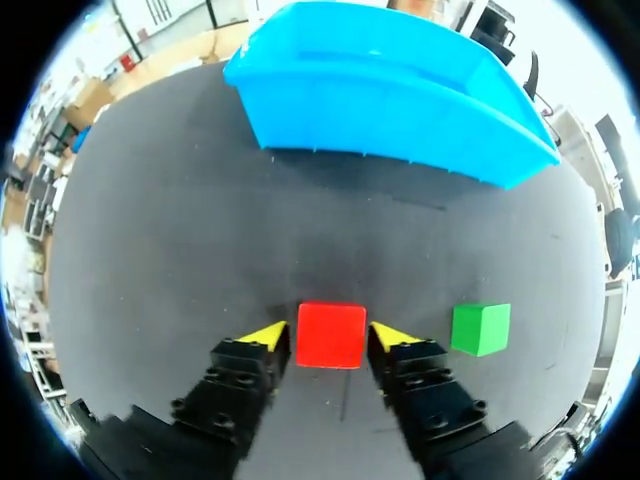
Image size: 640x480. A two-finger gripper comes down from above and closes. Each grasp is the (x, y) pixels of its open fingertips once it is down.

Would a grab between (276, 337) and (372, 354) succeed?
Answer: Yes

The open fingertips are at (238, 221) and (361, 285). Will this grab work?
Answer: No

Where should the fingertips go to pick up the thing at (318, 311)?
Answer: [[280, 325], [376, 327]]

